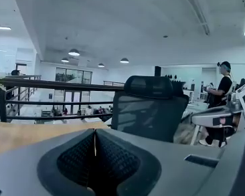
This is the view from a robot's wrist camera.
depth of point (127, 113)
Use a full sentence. The depth of point (127, 113) is 0.81 meters.
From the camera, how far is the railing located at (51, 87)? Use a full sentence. The distance from the camera to the railing located at (51, 87) comes out to 0.85 meters.
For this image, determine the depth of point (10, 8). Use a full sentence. Seen from the camera, point (10, 8) lies at a depth of 1.09 meters.
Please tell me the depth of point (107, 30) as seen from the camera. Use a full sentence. Relative to the camera, point (107, 30) sits at a depth of 3.72 meters.
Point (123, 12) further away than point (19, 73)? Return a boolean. True
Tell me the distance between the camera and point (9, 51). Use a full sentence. The depth of point (9, 51) is 2.21 meters.
